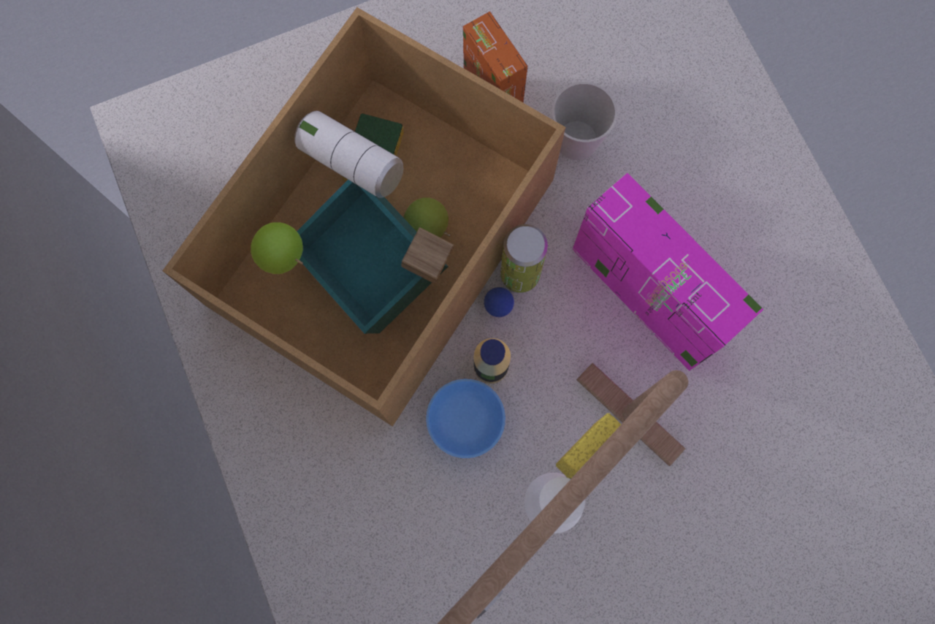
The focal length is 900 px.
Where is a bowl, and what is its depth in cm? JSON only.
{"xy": [465, 418], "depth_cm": 115.8}
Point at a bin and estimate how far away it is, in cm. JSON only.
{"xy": [361, 256], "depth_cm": 117.4}
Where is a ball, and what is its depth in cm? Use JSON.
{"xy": [499, 302], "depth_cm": 115.7}
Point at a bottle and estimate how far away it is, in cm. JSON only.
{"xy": [491, 360], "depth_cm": 107.0}
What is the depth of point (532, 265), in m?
1.074
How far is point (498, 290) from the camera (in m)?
1.164
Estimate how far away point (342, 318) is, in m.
1.190
